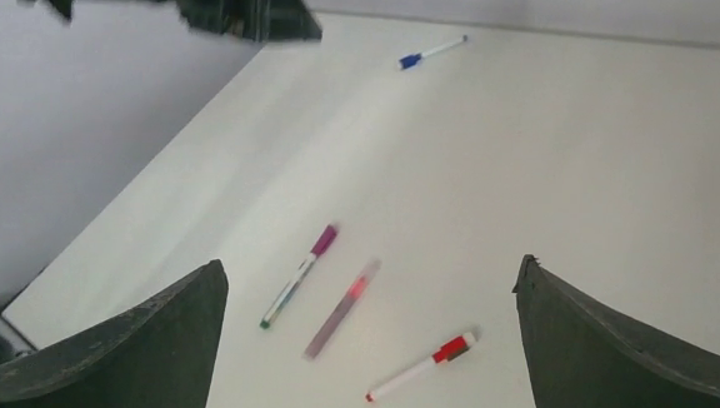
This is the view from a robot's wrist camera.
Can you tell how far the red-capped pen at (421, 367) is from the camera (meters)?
From where the picture was taken, the red-capped pen at (421, 367) is about 0.497 m away.
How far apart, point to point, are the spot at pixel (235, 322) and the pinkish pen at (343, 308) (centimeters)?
The Euclidean distance from the spot at pixel (235, 322) to the pinkish pen at (343, 308) measures 13.1 cm.
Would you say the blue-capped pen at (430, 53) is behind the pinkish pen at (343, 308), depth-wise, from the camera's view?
yep
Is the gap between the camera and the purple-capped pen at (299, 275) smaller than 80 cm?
yep
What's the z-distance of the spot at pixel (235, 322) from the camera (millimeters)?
The range from the camera to the spot at pixel (235, 322) is 608 mm.
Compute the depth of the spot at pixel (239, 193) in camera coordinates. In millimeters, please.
The depth of the spot at pixel (239, 193) is 748 mm.
